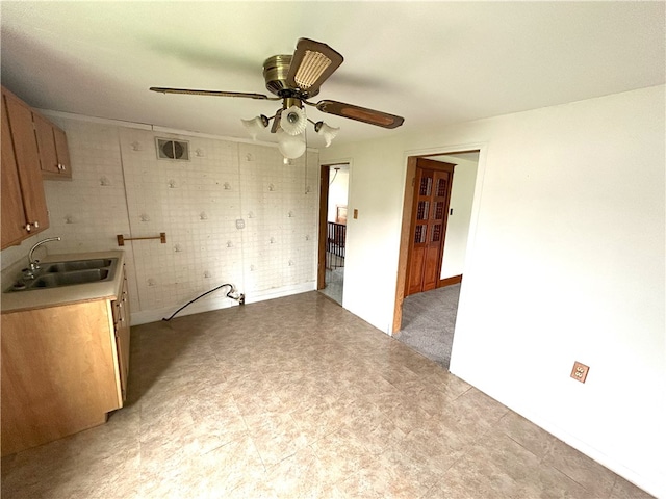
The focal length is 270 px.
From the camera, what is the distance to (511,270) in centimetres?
203

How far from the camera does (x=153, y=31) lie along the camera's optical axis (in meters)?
1.10

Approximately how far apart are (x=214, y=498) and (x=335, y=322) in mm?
2140

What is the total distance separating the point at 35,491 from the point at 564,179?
3555 millimetres

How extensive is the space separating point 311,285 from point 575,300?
3347 mm

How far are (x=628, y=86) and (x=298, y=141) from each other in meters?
1.78

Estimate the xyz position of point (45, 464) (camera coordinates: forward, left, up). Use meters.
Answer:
(1.55, 1.68, -1.26)

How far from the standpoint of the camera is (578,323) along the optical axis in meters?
1.73

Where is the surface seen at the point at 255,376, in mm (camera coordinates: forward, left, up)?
(2354, 687, -1130)

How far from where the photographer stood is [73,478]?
58.5 inches

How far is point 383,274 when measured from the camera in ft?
10.3

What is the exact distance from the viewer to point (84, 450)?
164 centimetres

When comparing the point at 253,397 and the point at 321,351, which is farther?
the point at 321,351

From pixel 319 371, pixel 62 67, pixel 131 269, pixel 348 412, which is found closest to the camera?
pixel 62 67

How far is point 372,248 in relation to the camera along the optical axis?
10.8 feet

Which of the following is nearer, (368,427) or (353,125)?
(368,427)

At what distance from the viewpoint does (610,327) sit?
1612 millimetres

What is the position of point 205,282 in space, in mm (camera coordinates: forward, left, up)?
(3486, 1673, -430)

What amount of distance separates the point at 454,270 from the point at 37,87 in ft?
17.9

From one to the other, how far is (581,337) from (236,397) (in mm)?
2482

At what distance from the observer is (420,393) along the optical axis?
7.33 ft

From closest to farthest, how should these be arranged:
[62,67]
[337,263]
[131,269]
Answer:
[62,67] → [131,269] → [337,263]

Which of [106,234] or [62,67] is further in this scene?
[106,234]
